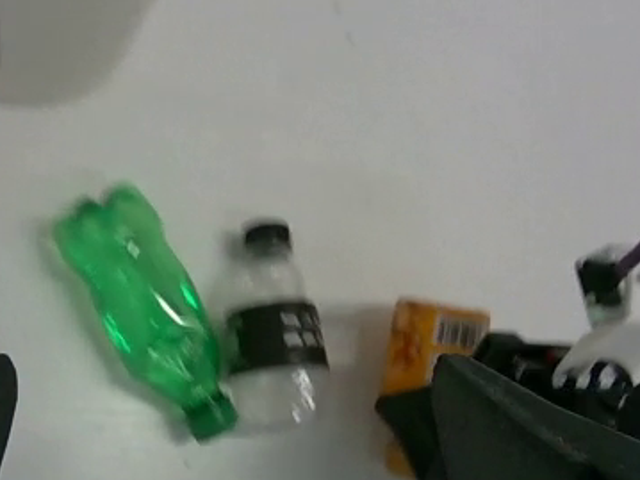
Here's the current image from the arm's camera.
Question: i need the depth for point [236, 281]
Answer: About 0.466 m from the camera.

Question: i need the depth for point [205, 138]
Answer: About 0.495 m from the camera.

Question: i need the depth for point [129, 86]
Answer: About 0.480 m from the camera.

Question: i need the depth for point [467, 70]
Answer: About 0.627 m from the camera.

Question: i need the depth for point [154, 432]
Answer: About 0.419 m from the camera.

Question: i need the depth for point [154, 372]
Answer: About 0.398 m from the camera.

